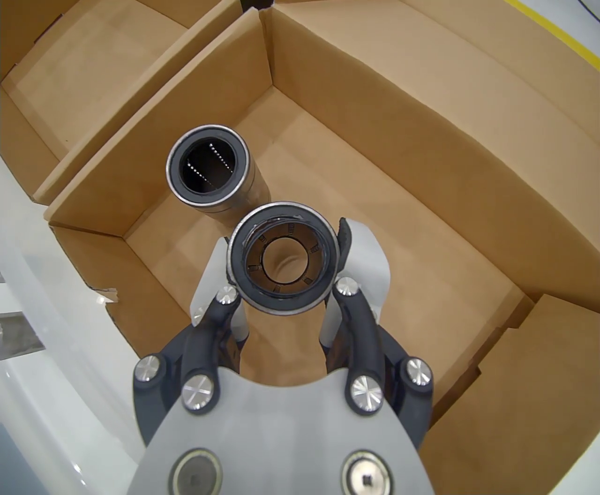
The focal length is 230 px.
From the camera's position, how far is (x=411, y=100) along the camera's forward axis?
131mm

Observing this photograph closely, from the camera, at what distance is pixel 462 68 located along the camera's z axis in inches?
7.09

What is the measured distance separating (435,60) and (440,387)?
0.257 metres

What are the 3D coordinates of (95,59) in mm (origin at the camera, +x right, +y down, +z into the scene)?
(-236, -212, 241)

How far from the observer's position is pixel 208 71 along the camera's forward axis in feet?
0.526

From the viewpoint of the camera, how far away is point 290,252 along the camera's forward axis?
18.5 cm

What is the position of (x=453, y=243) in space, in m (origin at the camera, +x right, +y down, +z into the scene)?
(0.130, 0.005, 0.177)

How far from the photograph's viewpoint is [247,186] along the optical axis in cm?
13.8

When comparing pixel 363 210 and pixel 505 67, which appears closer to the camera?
pixel 363 210

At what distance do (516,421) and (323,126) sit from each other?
25.4 cm

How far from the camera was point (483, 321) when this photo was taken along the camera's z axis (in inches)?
6.57

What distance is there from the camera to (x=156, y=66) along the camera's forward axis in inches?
6.09

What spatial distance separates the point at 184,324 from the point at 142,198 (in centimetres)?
11.4

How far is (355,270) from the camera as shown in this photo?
0.317ft

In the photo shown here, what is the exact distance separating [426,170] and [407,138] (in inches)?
1.09

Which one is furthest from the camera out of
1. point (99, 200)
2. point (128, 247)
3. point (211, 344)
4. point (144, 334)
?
point (128, 247)
